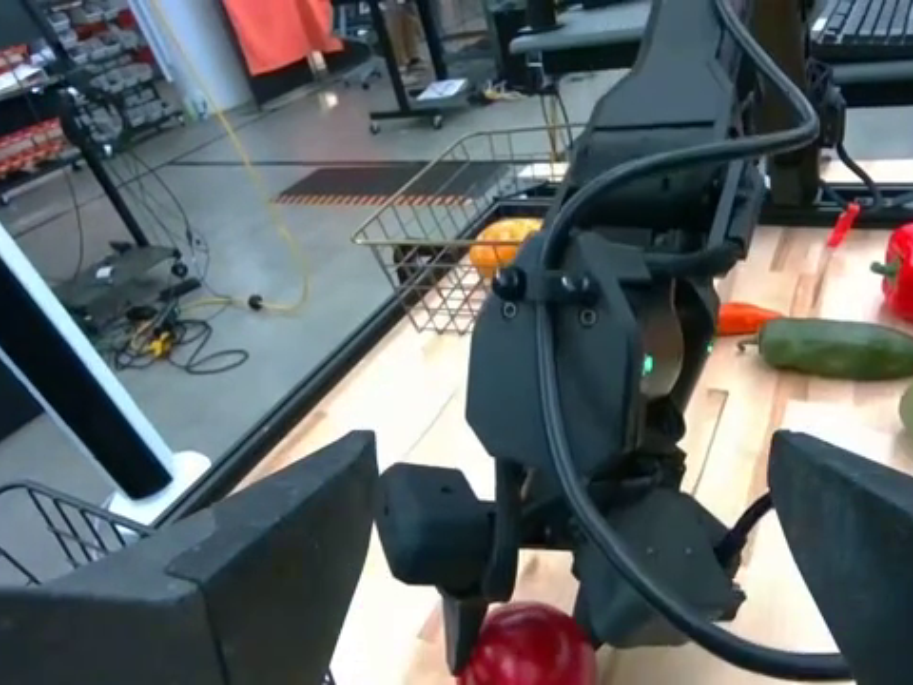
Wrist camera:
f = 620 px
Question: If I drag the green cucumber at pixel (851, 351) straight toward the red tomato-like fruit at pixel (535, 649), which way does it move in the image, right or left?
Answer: left

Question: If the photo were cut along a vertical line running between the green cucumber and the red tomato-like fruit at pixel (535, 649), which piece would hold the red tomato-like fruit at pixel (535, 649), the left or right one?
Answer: left

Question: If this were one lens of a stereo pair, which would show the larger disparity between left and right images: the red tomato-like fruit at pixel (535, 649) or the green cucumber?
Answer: the red tomato-like fruit

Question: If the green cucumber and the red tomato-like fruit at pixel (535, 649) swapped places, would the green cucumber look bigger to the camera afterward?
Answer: yes

